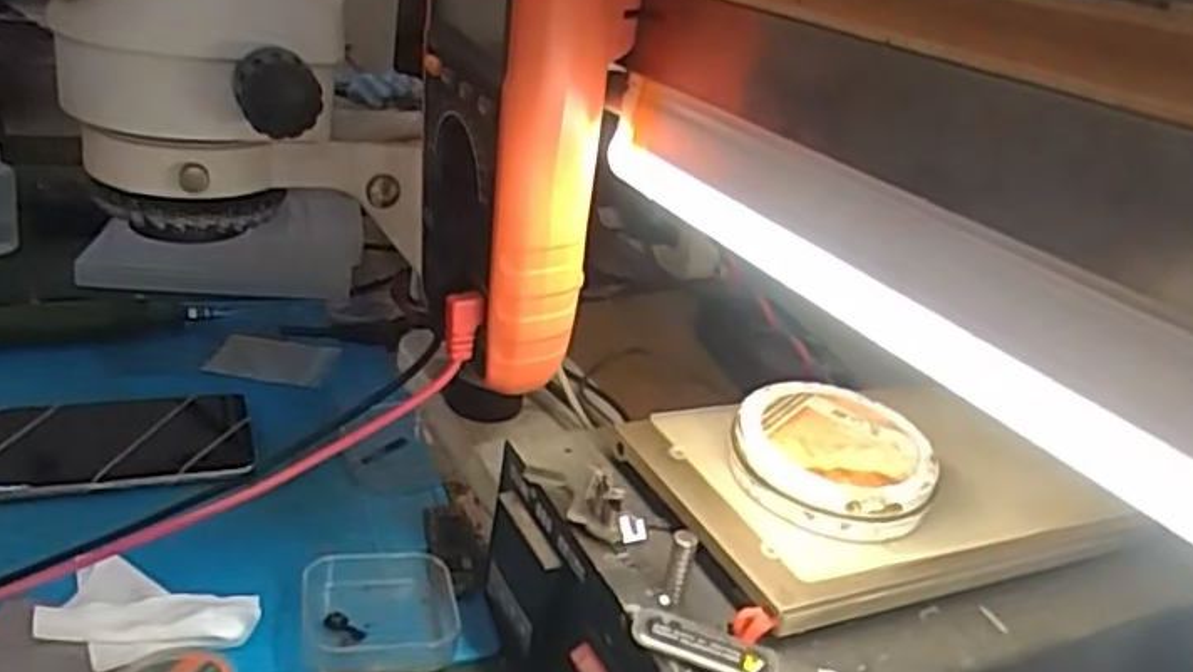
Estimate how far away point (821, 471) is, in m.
0.35
